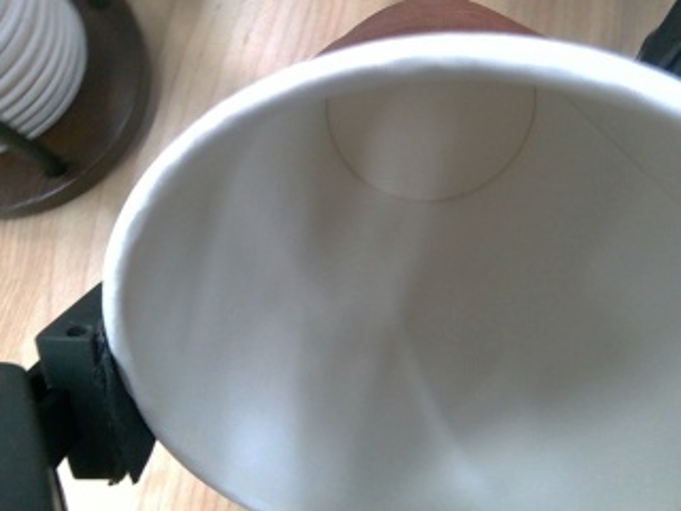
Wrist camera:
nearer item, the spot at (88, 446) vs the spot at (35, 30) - the spot at (88, 446)
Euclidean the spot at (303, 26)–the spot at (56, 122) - 10.0 centimetres
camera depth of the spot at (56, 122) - 16.0 centimetres
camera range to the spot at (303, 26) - 18.7 centimetres
